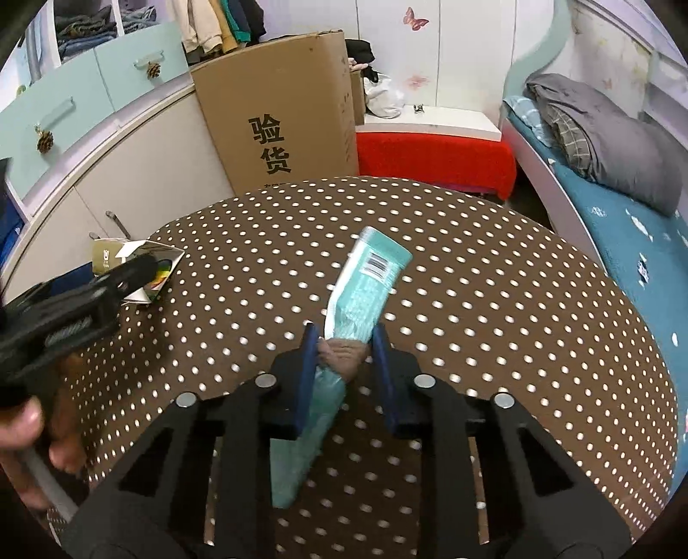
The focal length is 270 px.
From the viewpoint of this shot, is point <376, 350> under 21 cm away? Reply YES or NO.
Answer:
YES.
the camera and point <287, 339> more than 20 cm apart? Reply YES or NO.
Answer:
NO.
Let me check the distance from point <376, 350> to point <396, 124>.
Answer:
About 116.5 cm.
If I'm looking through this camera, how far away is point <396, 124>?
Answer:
About 104.0 cm.
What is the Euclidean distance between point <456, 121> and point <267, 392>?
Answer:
About 131.6 cm.
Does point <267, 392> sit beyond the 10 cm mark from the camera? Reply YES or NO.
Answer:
NO.
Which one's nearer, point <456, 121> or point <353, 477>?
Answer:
Point <353, 477>.
